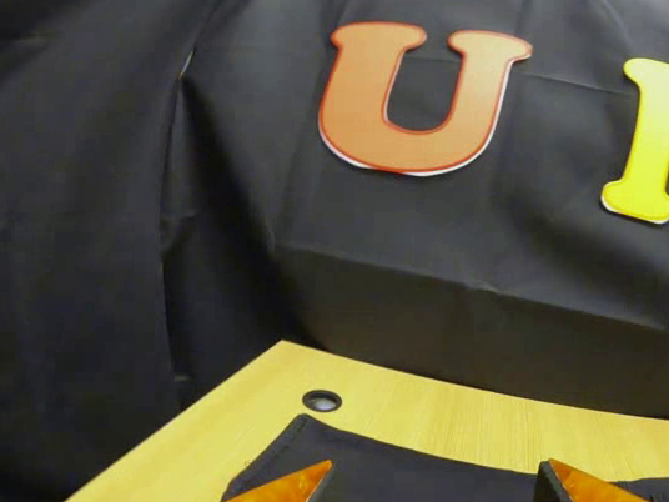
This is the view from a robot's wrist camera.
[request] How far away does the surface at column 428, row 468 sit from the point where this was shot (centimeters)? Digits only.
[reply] 39.7
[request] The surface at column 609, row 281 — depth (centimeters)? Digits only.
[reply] 46.4
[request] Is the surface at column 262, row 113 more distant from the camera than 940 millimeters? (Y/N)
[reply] N
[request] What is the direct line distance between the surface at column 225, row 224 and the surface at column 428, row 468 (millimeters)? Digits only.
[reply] 548
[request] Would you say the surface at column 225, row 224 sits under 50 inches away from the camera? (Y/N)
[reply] Y
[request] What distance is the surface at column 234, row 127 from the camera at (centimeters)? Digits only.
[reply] 64.5
